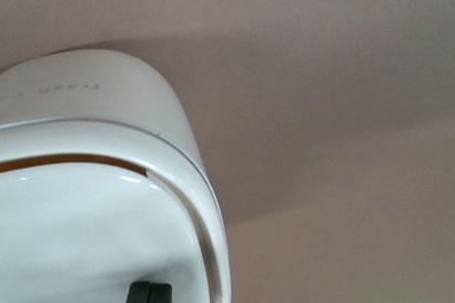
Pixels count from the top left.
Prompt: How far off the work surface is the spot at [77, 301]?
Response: 13.7 cm.

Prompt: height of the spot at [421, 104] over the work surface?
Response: 0.0 cm.

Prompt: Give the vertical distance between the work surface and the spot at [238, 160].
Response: 0.0 cm.

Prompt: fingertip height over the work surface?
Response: 13.5 cm.

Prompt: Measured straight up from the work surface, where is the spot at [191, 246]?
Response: 13.9 cm.

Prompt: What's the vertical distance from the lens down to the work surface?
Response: 24.7 cm.

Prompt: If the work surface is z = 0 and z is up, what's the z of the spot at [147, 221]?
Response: 13.9 cm.

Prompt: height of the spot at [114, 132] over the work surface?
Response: 12.9 cm.

